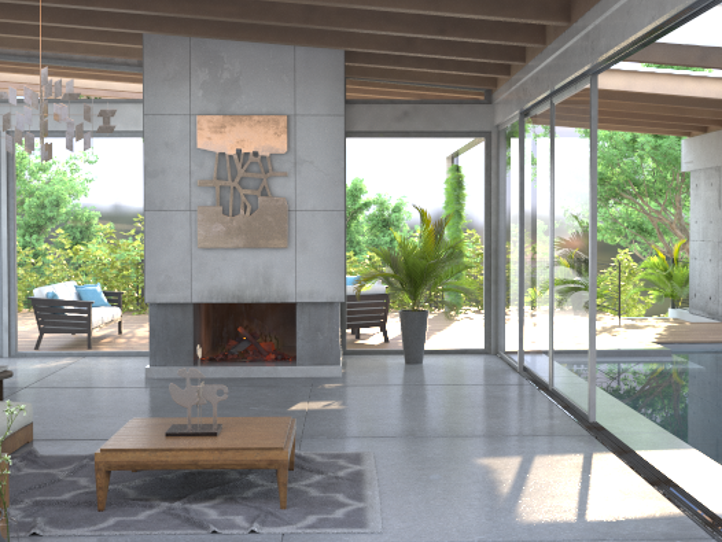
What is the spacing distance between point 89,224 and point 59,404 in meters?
4.26

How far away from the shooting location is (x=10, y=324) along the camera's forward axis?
14.6 meters

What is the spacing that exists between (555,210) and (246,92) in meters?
3.45

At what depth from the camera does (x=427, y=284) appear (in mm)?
14665

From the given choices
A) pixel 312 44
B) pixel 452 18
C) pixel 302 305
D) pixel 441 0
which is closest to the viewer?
pixel 441 0

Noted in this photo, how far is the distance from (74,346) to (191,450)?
834 cm

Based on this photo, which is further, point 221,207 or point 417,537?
point 221,207

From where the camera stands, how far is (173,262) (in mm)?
12464

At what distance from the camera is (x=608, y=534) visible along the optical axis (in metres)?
6.12

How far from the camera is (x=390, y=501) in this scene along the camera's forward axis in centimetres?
688

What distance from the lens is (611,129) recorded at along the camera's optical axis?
70.4ft

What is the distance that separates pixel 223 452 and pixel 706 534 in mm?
2573

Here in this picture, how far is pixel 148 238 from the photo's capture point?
12.4 metres

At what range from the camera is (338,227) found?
1247 centimetres

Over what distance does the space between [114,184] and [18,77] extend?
1681 mm

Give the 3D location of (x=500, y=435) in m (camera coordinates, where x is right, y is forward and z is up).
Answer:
(1.04, 9.01, -1.22)

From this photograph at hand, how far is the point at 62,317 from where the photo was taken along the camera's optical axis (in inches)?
575

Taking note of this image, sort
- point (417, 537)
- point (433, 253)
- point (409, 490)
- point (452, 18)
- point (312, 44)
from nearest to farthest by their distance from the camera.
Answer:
point (417, 537), point (409, 490), point (452, 18), point (312, 44), point (433, 253)

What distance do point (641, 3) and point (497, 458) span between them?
3.08m

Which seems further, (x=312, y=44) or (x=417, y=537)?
(x=312, y=44)

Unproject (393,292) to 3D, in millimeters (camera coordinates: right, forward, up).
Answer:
(357, 13384, -242)

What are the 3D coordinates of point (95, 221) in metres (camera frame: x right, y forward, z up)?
(-3.16, 14.57, 0.59)
